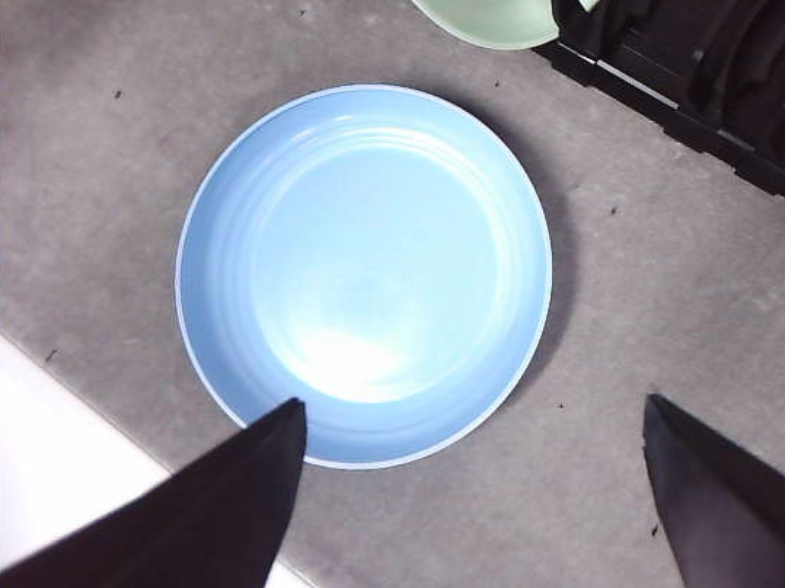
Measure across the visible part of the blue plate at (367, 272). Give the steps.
Real size ≈ 19.8 cm
Edges: (200, 185), (529, 364)
Size in the image = √((529 − 200)² + (364 − 185)²) = 375 px
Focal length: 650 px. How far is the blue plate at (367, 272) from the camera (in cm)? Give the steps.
Depth = focal length × real size / size in the image = 650 × 19.8 / 375 = 34.3 cm
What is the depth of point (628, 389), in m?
0.342
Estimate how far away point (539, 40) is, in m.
0.333
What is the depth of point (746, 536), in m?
0.083
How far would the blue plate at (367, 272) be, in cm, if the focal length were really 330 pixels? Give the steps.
Depth = focal length × real size / size in the image = 330 × 19.8 / 375 = 17.4 cm
